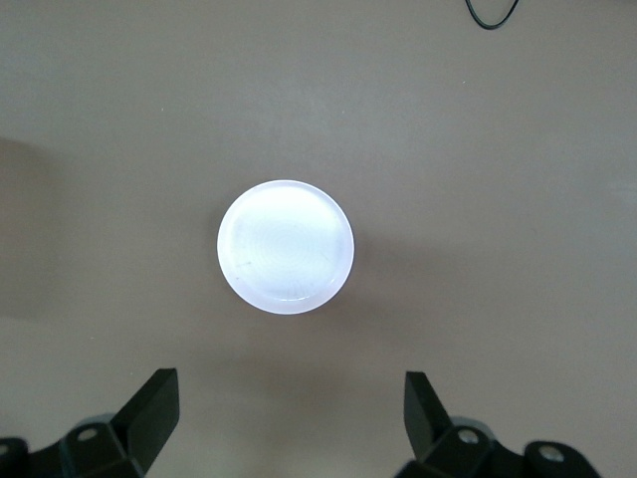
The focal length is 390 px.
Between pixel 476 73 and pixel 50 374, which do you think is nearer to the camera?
pixel 476 73

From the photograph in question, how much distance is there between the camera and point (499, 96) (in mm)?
500

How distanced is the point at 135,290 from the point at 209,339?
0.422 ft

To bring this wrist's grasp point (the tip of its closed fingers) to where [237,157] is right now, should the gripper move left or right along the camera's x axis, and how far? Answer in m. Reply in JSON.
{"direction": "left", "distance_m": 0.103}

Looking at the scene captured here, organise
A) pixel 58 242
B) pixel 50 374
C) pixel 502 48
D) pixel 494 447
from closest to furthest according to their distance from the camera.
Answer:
pixel 494 447
pixel 502 48
pixel 58 242
pixel 50 374

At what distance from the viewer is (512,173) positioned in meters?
0.518

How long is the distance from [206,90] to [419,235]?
348 mm

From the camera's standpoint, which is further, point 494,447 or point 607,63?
point 607,63

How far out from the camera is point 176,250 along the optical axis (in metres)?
0.547

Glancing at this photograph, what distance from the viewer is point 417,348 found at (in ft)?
1.858

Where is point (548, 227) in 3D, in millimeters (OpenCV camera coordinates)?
(316, -18, 530)

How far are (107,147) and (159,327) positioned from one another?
10.42 inches

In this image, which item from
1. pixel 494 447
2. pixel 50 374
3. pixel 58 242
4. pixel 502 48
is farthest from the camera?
pixel 50 374

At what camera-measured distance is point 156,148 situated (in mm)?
522

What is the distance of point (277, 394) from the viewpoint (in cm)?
58.5

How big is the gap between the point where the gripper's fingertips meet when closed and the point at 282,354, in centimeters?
42.6

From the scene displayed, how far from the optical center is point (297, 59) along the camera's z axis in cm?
49.8

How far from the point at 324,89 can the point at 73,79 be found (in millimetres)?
336

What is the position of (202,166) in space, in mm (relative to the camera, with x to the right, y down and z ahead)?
(-162, -101, 526)

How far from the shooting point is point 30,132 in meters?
0.522

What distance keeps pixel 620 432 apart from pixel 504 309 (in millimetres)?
275

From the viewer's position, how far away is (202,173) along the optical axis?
1.730ft

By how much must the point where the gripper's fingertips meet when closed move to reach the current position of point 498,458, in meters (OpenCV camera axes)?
(0.057, -0.002, -0.063)

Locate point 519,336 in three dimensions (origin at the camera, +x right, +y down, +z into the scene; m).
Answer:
(0.290, 0.140, 0.559)

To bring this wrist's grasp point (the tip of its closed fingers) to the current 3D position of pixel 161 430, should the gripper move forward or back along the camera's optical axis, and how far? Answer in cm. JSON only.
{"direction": "back", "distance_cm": 2.8}

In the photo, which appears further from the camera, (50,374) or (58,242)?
(50,374)

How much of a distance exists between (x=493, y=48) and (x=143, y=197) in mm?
506
